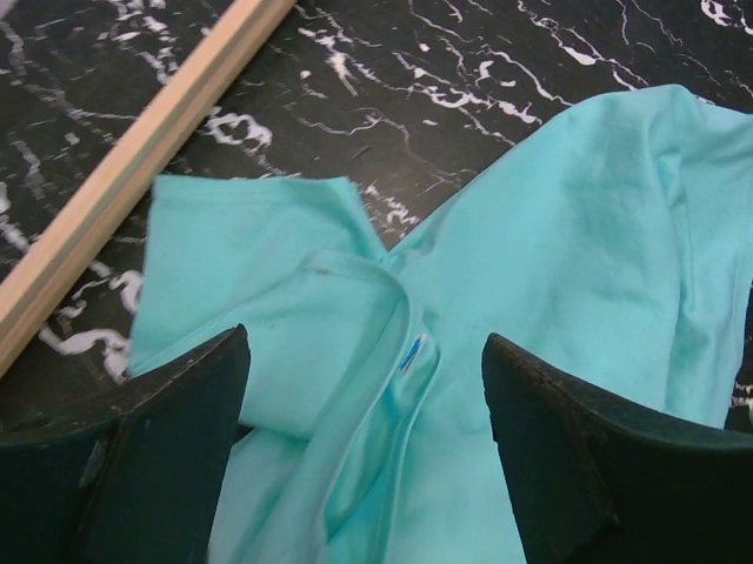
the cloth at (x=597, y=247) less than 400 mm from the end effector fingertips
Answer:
yes
